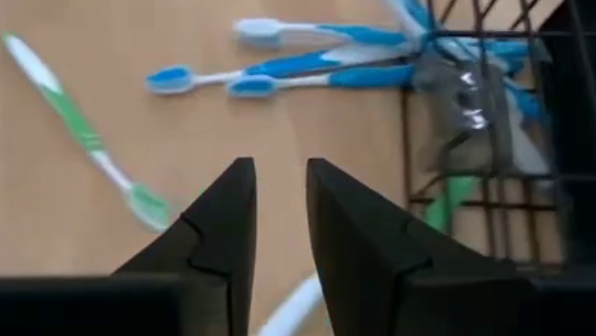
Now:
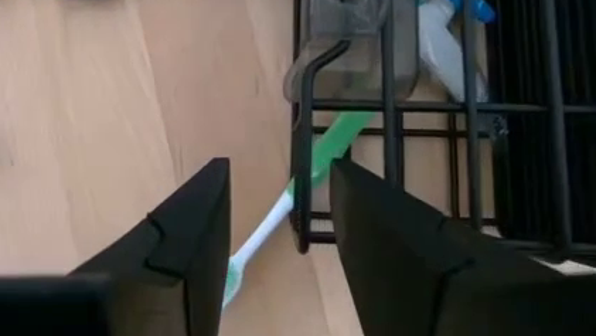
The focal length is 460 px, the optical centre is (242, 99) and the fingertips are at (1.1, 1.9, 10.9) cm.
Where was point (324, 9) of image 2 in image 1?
[449, 111]
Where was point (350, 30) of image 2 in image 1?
[469, 126]
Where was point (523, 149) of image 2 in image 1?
[586, 214]
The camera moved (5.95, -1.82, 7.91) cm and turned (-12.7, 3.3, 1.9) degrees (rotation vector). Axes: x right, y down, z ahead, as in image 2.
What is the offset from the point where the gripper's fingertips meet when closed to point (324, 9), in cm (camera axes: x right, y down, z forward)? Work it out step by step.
In image 1: (449, 111)
Lens distortion: small
Without the rotation = (449, 111) rotated by (12.7, -3.3, -1.9) degrees = (420, 2)
Parallax in x = 420 − 324 = 96 px
Pixels from centre = 420 − 242 = 178 px
Depth = (focal length × move right − pixels from centre × move ahead) ÷ parallax = (460 × 5.95 − 178 × 7.91) ÷ 96 = (2737 − 1407.98) ÷ 96 = 1329.02 ÷ 96 = 13.8 cm
Right of the camera = (x − centre x) × depth ÷ focal length = (324 − 242) × 13.8 ÷ 460 = 2.5 cm
Down from the camera = (y − centre y) × depth ÷ focal length = (9 − 99) × 13.8 ÷ 460 = -2.7 cm
From the fingertips = (right, down, depth) − fingertips = (2.5, -2.7, 13.8) − (1.1, 1.9, 10.9) = (1.4, -4.6, 2.9) cm
Would the fingertips close on that exact spot? no
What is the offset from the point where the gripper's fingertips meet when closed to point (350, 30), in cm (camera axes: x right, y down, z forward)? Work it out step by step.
In image 1: (469, 126)
Lens distortion: small
Without the rotation = (469, 126) rotated by (12.7, -3.3, -1.9) degrees = (439, 17)
Parallax in x = 439 − 350 = 89 px
Pixels from centre = 439 − 242 = 197 px
Depth = (focal length × move right − pixels from centre × move ahead) ÷ parallax = (460 × 5.95 − 197 × 7.91) ÷ 89 = (2737 − 1558.27) ÷ 89 = 1178.73 ÷ 89 = 13.2 cm
Right of the camera = (x − centre x) × depth ÷ focal length = (350 − 242) × 13.2 ÷ 460 = 3.1 cm
Down from the camera = (y − centre y) × depth ÷ focal length = (30 − 99) × 13.2 ÷ 460 = -2.0 cm
From the fingertips = (right, down, depth) − fingertips = (3.1, -2.0, 13.2) − (1.1, 1.9, 10.9) = (2.0, -3.9, 2.3) cm
Would the fingertips close on that exact spot? no
